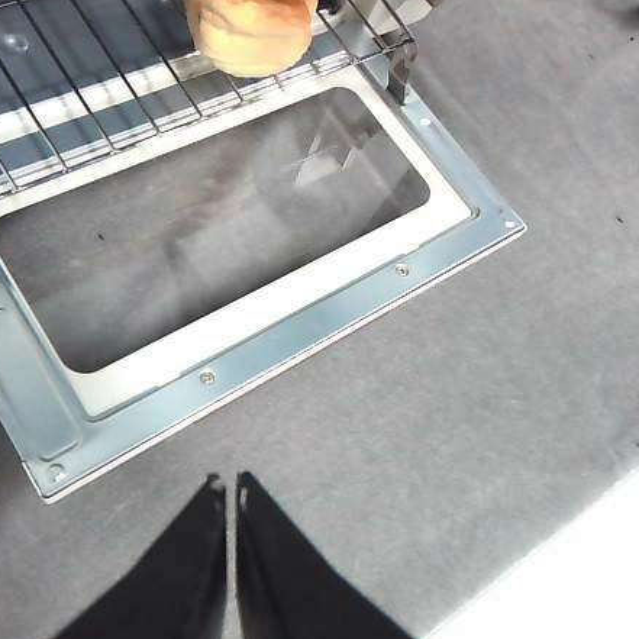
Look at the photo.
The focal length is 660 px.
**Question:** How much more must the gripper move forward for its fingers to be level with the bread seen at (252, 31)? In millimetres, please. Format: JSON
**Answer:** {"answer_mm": 219}

